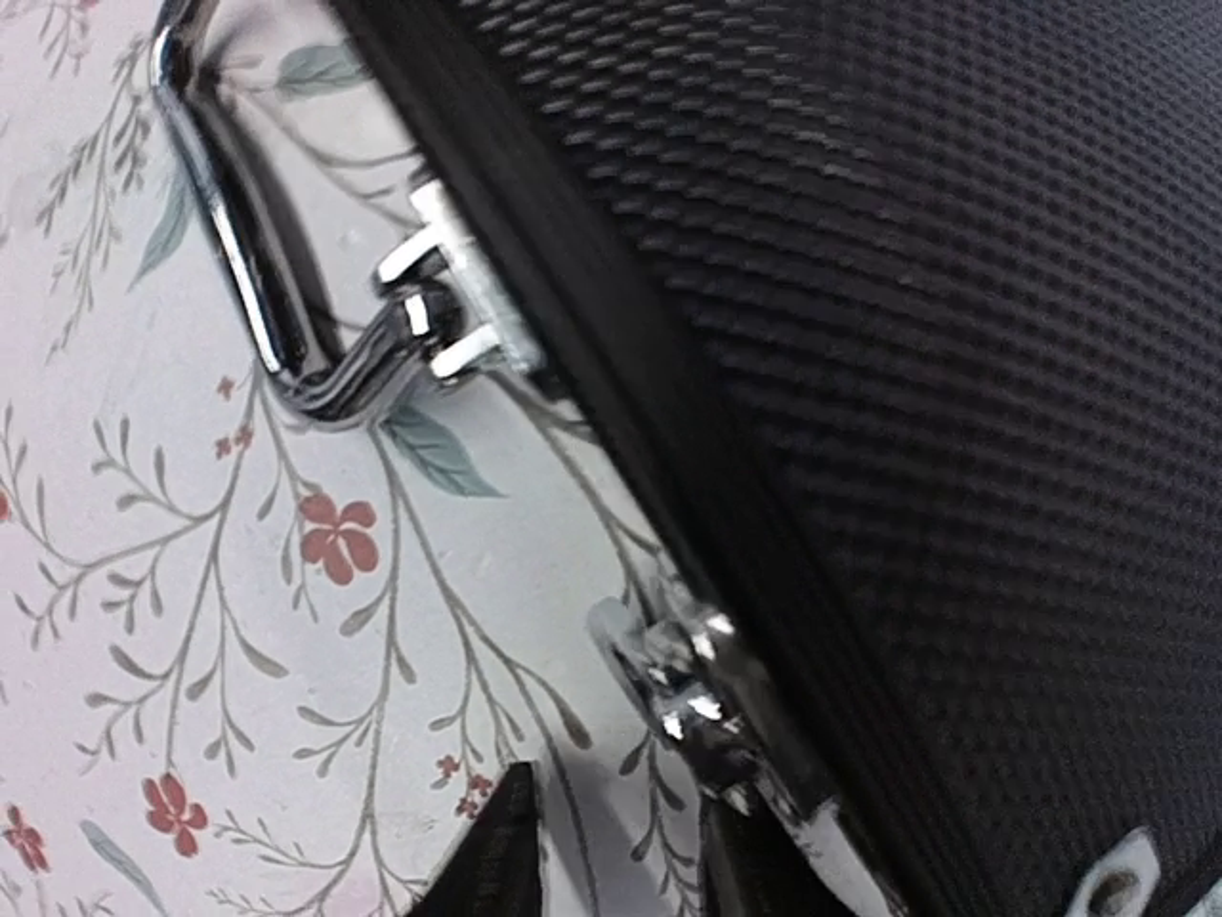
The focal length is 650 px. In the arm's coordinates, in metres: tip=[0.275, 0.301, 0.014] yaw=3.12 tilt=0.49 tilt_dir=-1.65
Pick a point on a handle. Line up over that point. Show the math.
Handle: pixel (333, 390)
Spot straight below the gripper: (621, 772)
Gap right in the image: about -0.044 m
Gap up in the image: about 0.064 m
Image right, in the arm's axes = (cos(yaw), sin(yaw)) = (cos(3.12), sin(3.12)) = (-1.000, 0.022)
Image up, in the arm's axes = (-sin(yaw), cos(yaw)) = (-0.022, -1.000)
Move = gap right * image right + gap up * image up = -0.044 * (-1.000, 0.022) + 0.064 * (-0.022, -1.000) = (0.043, -0.065) m
New position = tip + move = (0.275, 0.301) + (0.043, -0.065) = (0.318, 0.236) m
Distance to move = sqrt(0.043^2 + (-0.065)^2) = 0.078 m
Lined up before moving (within 0.02 m)? 0.078 >= 0.02, so no
